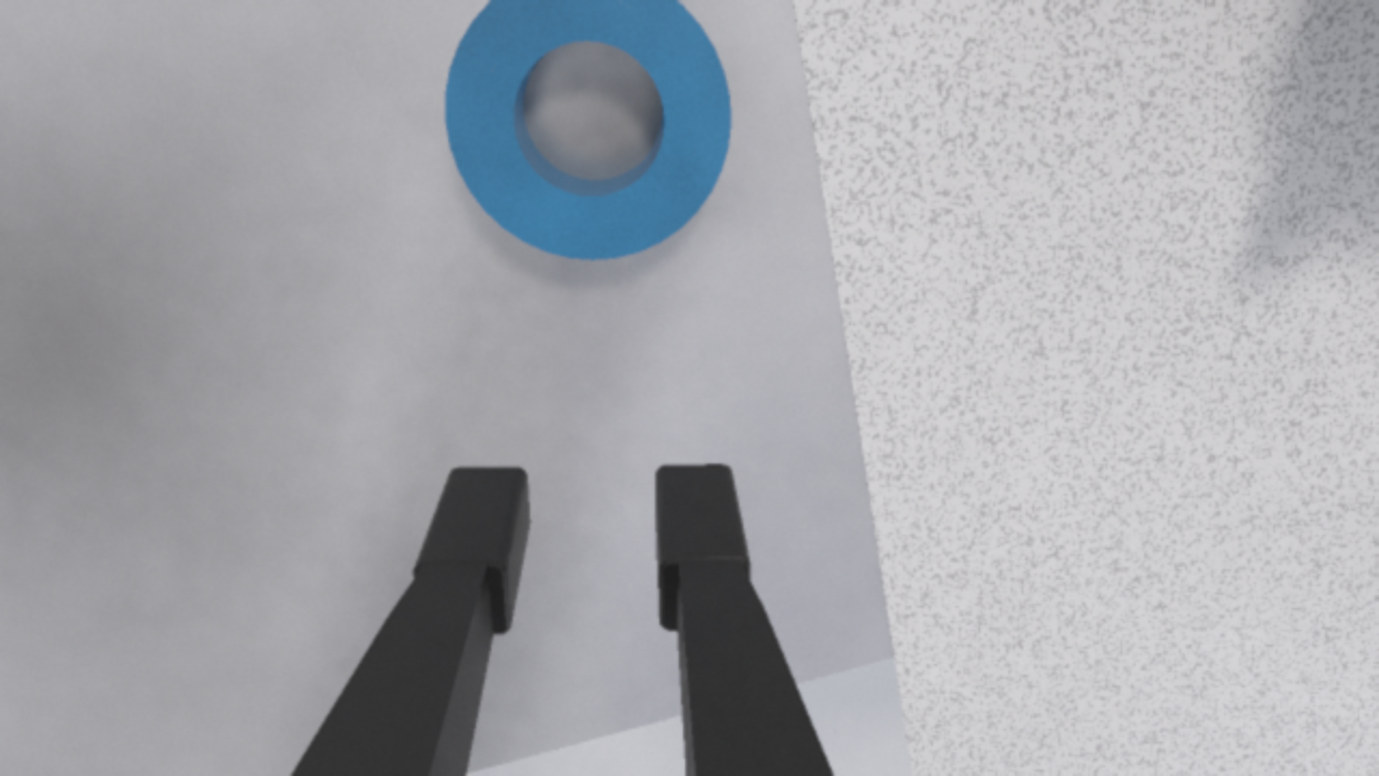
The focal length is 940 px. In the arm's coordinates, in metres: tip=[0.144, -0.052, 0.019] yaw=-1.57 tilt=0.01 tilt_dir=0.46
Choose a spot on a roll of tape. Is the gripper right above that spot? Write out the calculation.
Roll of tape: pixel (563, 197)
Going straight down, the gripper lands at: (614, 257)
Offset right in the image ~ -0.011 m
Offset up in the image ~ 0.018 m
Image right, in the arm's axes = (cos(yaw), sin(yaw)) = (cos(-1.57), sin(-1.57)) = (0.001, -1.000)
Image up, in the arm's axes = (-sin(yaw), cos(yaw)) = (1.000, 0.001)
Move = offset right * image right + offset up * image up = -0.011 * (0.001, -1.000) + 0.018 * (1.000, 0.001) = (0.018, 0.011) m
New position = tip + move = (0.144, -0.052) + (0.018, 0.011) = (0.162, -0.041) m
Distance to move = sqrt(0.018**2 + 0.011**2) = 0.021 m
Lined up (within 0.02 m)? 0.021 >= 0.02, so no
